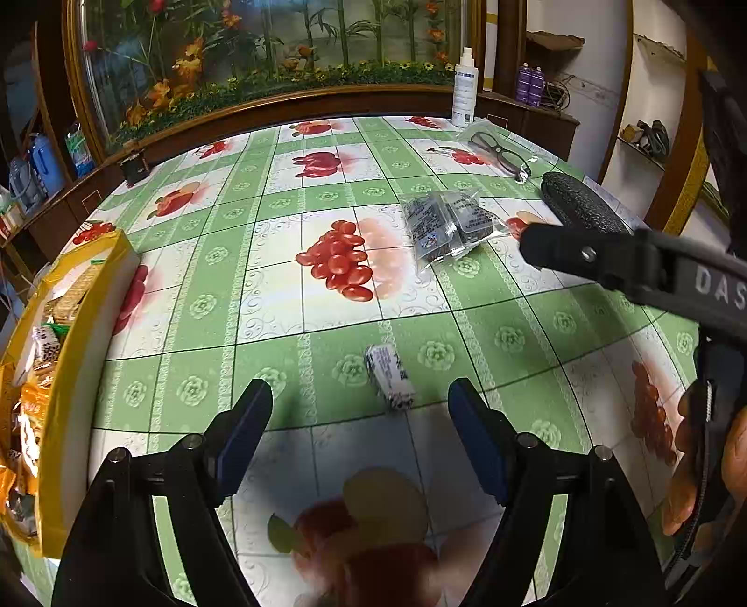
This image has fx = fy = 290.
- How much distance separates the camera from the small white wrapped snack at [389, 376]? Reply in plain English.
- The small white wrapped snack at [389, 376] sits about 0.131m away.
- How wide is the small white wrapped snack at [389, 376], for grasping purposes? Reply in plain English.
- About 0.017m across.
